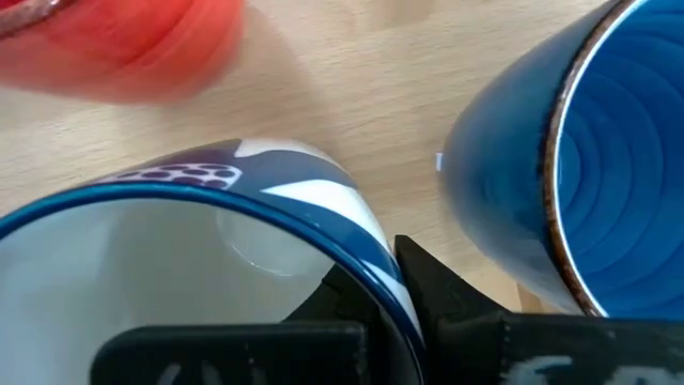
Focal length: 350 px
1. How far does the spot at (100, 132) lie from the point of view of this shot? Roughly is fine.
roughly 16 cm
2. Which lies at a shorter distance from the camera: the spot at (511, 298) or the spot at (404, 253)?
the spot at (404, 253)
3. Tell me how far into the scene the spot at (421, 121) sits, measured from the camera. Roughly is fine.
roughly 17 cm
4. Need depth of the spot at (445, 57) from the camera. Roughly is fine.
roughly 17 cm
